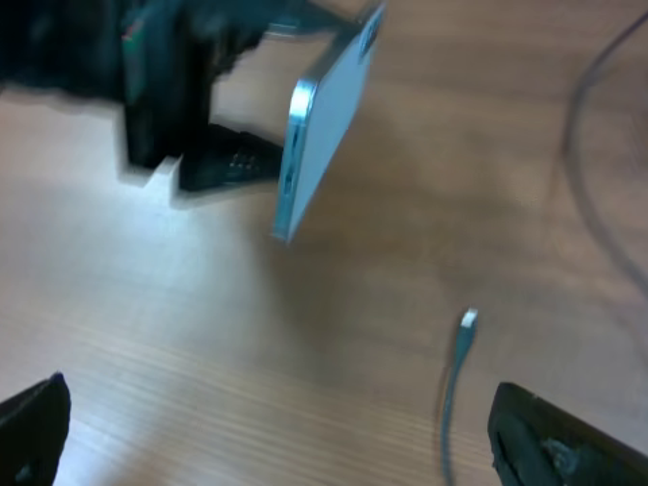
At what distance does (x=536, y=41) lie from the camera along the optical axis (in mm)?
408

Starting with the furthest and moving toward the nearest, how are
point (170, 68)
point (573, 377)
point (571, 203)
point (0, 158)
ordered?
point (0, 158) → point (571, 203) → point (573, 377) → point (170, 68)

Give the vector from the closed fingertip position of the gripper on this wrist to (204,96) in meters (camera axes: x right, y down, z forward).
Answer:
(-0.055, -0.114, 0.136)

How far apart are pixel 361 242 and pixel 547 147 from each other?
17.6 cm

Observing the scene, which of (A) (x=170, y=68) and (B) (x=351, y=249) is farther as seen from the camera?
(B) (x=351, y=249)

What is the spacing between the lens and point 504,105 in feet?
1.312

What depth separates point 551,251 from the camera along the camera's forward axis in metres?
0.374

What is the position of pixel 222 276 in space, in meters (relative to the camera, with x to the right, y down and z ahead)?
(-0.094, 0.030, 0.394)

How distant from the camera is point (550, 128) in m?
0.392

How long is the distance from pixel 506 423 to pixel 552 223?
32.7 centimetres

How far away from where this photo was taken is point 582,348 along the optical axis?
35.9cm

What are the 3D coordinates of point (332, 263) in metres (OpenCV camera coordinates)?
(0.007, 0.018, 0.387)

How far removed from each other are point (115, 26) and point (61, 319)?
331 mm

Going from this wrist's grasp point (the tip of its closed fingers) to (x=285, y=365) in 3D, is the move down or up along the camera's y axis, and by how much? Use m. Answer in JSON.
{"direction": "down", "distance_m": 0.070}

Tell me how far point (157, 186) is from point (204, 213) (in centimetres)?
5.8

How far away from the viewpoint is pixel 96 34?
178mm

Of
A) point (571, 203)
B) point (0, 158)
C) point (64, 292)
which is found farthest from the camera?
point (0, 158)

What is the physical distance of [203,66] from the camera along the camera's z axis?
21.6 cm

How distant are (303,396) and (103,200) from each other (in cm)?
27.0

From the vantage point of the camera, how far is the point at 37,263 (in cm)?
41.2

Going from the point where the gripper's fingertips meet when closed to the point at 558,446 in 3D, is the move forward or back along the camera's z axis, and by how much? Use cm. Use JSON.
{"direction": "back", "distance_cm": 1.7}

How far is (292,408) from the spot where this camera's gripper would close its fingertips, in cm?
29.4

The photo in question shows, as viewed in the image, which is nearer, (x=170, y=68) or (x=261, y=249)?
(x=170, y=68)

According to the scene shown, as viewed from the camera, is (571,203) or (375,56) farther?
(375,56)

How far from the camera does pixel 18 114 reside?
1.461 feet

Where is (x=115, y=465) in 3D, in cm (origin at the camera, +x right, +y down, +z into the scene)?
(-18.7, 19.9, 37.3)

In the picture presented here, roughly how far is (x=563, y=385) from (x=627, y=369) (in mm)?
47
